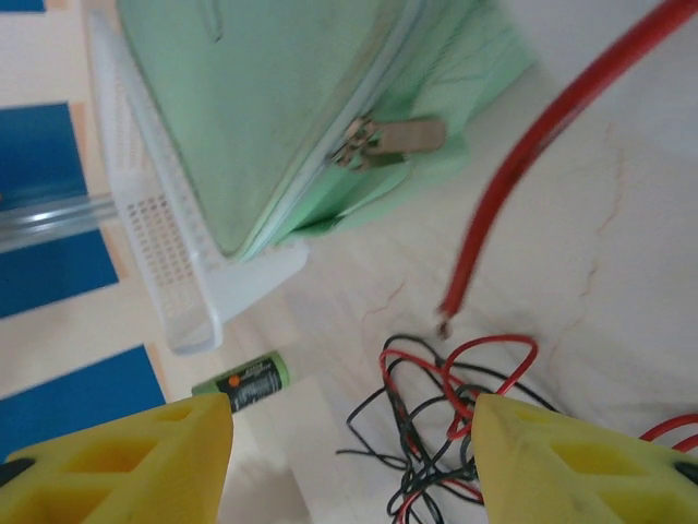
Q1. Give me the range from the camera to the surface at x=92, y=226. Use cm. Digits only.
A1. 70.1

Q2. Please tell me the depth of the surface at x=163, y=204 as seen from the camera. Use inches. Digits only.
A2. 23.3

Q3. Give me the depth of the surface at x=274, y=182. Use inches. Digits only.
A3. 7.2

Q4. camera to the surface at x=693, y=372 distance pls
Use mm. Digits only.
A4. 151

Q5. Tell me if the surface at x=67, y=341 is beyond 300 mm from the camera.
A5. Yes

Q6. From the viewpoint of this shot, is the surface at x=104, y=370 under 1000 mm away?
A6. Yes

